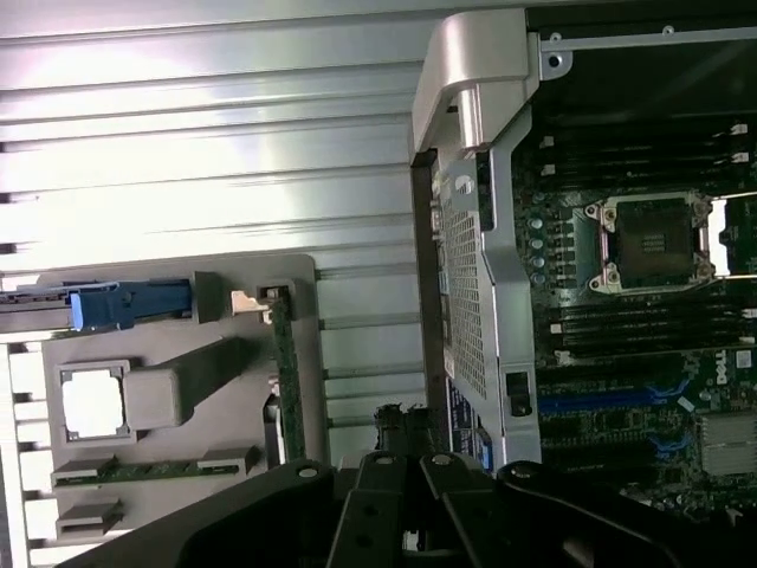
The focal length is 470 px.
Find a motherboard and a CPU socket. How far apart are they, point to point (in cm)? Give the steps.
Motherboard: pixel (634, 215), depth: about 35.2 cm
CPU socket: pixel (653, 236), depth: about 35.2 cm
Offset across the image: about 2.1 cm
Depth offset = 35.2 - 35.2 = 0.0 cm
Distance = sqrt(offset across the image^2 + depth offset^2) = sqrt(2.1^2 + 0.0^2) = 2.1 cm
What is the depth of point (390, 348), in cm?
37.0
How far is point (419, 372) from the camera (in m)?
0.370
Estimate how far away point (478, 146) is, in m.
0.209
